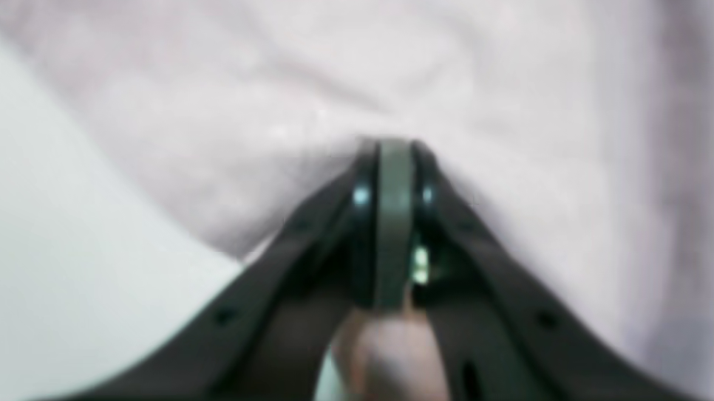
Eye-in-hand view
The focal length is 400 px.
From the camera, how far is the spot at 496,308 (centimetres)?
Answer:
6.6
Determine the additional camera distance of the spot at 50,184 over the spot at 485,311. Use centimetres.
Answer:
5.7
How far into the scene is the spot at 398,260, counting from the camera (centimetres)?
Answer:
9.9
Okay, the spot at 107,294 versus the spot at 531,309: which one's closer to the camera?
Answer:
spot at 531,309
